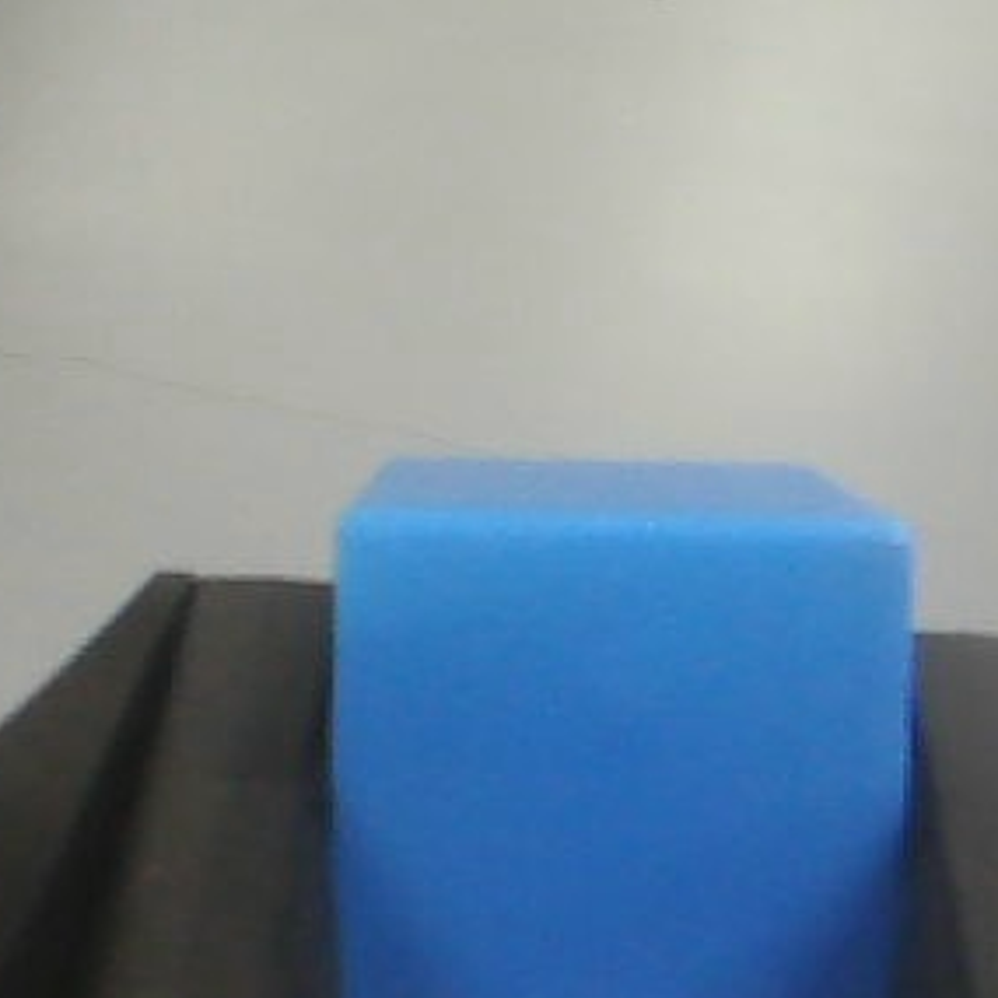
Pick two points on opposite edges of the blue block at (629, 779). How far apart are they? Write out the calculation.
Real span ~ 3.9 cm
Endpoints: (337, 779), (908, 779)
Span in pixels = 908 - 337 = 571 px
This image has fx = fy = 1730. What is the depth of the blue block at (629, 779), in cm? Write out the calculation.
Distance from the camera = focal length * real span / span in pixels = 1730 * 3.9 / 571 = 11.8 cm
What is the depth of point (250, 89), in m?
1.82
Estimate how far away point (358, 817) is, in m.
0.11
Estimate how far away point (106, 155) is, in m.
1.70
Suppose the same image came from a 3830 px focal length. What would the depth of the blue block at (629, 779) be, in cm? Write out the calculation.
Distance from the camera = focal length * real span / span in pixels = 3830 * 3.9 / 571 = 26.2 cm
